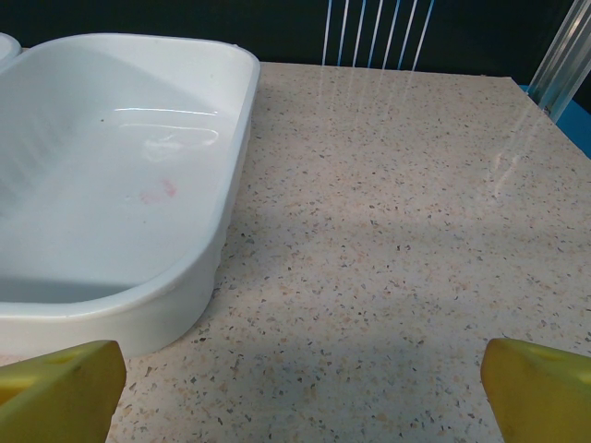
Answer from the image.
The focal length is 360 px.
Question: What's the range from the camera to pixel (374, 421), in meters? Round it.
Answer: 0.16 meters

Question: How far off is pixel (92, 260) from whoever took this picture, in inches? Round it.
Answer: 8 inches

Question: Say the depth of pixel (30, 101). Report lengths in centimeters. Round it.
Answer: 25 centimeters

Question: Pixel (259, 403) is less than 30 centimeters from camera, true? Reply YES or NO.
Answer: YES

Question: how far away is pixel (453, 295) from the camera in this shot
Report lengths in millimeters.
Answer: 209 millimeters

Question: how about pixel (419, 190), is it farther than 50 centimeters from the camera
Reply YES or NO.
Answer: NO

